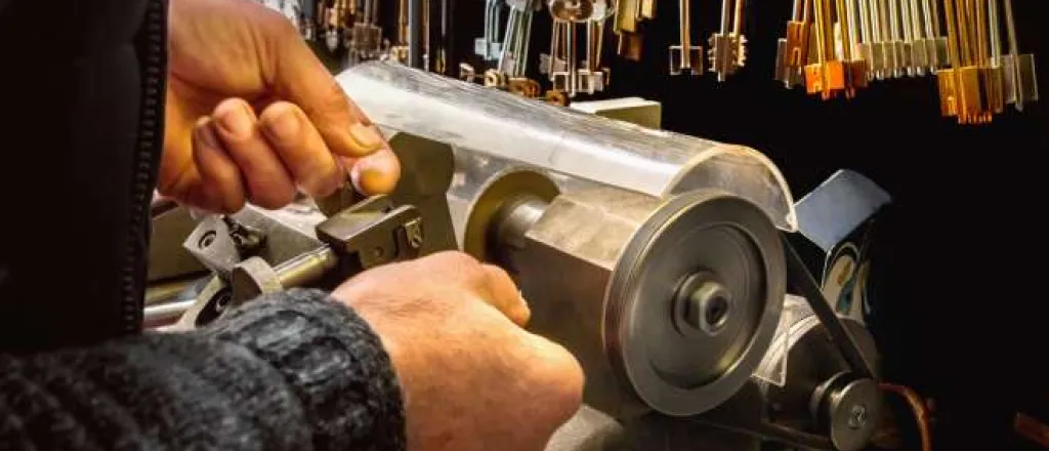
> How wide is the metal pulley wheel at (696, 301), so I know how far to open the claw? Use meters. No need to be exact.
0.10 m
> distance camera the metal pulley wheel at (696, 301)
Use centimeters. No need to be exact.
75 cm
